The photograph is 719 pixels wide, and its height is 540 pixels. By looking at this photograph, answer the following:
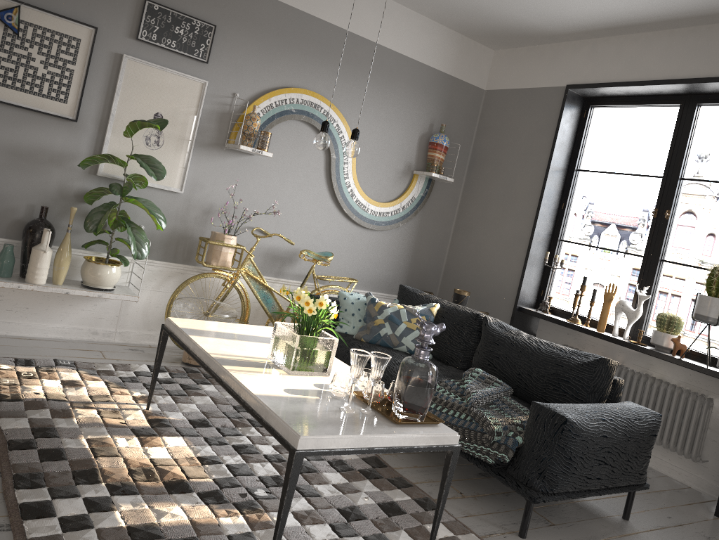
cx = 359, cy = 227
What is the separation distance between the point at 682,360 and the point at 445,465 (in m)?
2.33

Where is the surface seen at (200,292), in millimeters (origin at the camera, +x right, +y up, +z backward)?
(-1167, -474, -4559)

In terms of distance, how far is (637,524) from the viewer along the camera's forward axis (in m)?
3.20

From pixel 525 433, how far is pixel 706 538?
1.30 meters

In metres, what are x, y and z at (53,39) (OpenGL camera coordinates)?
(-1.86, 1.14, -3.78)

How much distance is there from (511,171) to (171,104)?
286cm

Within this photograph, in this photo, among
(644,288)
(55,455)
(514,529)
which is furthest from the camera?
(644,288)

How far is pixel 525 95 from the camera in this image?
5394 millimetres

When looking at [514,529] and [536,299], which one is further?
[536,299]

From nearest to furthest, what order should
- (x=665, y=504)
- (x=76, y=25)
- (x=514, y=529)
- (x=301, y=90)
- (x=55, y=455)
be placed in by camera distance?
(x=55, y=455), (x=514, y=529), (x=665, y=504), (x=76, y=25), (x=301, y=90)

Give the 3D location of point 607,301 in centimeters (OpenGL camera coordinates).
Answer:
(179, -53, -449)

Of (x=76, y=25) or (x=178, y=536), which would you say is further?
(x=76, y=25)

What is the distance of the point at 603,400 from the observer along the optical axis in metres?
3.29

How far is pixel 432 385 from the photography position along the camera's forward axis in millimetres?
2362

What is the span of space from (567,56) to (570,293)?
3800 centimetres

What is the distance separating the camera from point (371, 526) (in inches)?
99.2

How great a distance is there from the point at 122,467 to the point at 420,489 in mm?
1362

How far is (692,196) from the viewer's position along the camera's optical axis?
35271 millimetres

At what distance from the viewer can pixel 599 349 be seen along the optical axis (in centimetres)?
472

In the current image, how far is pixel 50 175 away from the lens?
12.8ft

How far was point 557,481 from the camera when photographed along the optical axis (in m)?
2.74

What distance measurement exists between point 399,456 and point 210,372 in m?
1.33

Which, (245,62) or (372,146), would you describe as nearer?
(245,62)
